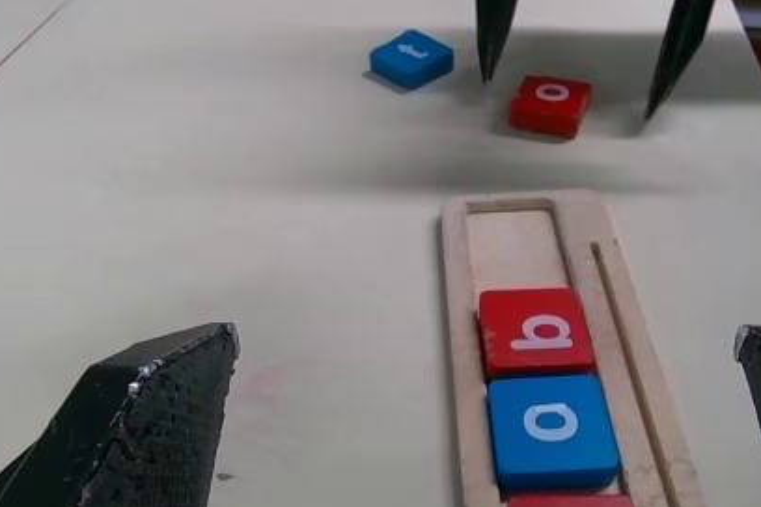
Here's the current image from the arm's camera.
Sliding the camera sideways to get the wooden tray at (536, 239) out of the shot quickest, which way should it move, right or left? left
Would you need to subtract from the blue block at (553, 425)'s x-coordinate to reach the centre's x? yes
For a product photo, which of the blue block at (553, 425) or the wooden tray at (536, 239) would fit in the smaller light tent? the blue block
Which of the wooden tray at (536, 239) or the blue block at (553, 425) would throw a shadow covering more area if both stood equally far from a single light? the wooden tray
